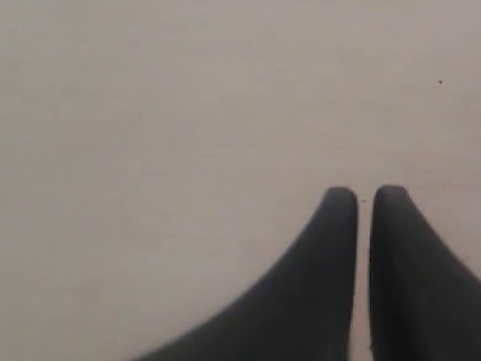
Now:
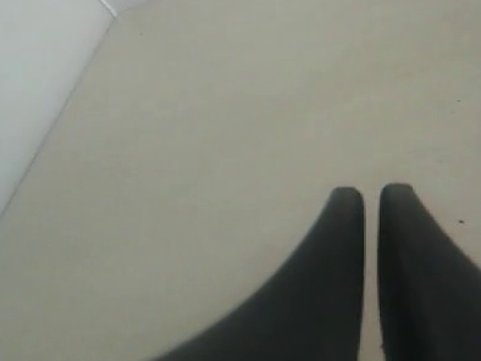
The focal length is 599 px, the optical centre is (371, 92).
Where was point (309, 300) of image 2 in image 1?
on the gripper
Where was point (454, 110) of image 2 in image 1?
hidden
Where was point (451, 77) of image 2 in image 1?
[377, 173]
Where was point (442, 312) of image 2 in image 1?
on the gripper
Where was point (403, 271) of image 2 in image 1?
on the gripper
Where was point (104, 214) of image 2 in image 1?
out of view
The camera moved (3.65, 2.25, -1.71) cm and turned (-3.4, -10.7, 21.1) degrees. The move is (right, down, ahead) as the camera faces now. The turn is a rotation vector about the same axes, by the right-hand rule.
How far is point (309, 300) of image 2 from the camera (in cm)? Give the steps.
In image 1: it moves with the camera, so can't triangulate
Depth by eye ~ 7.4 cm
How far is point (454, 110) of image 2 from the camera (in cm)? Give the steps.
In image 1: hidden, so can't triangulate
Depth by eye ~ 37.9 cm
